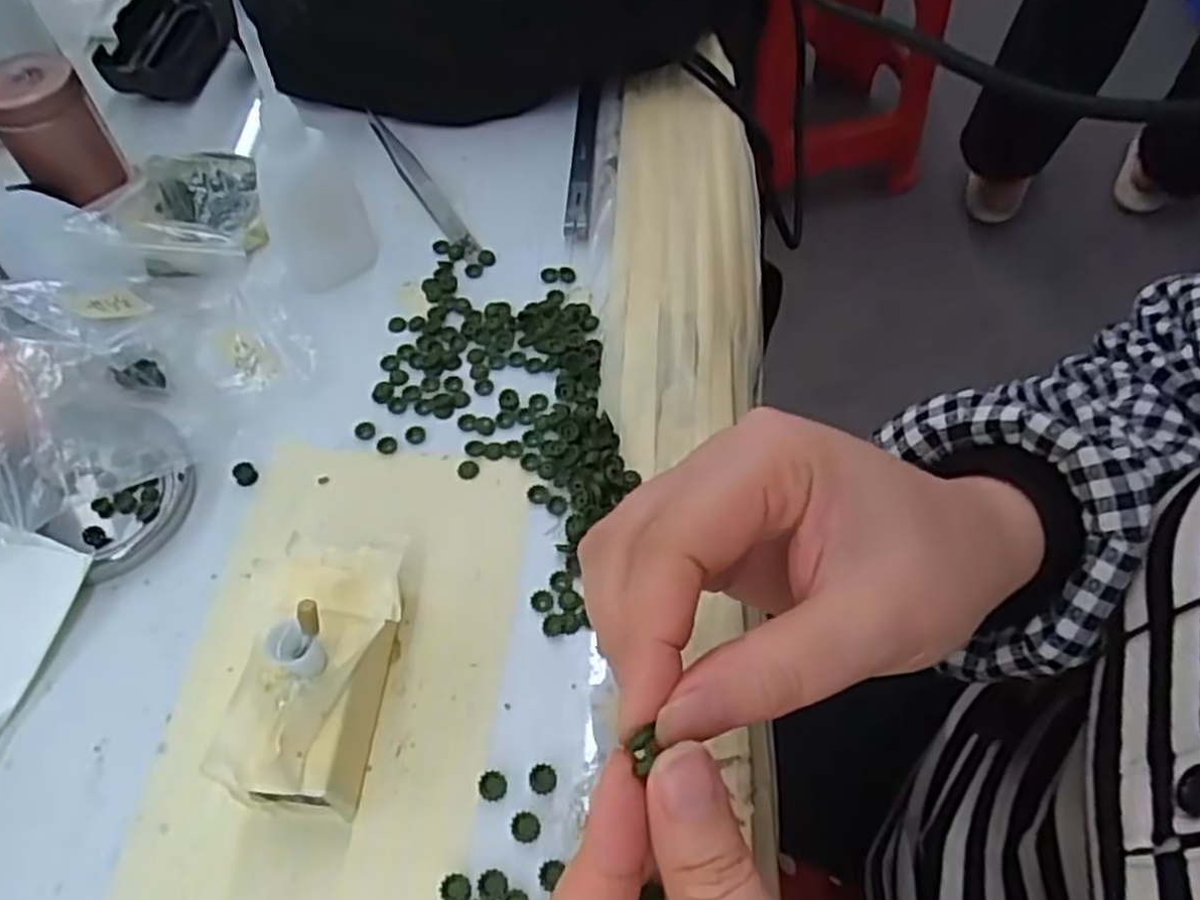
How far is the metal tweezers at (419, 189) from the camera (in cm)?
40.6
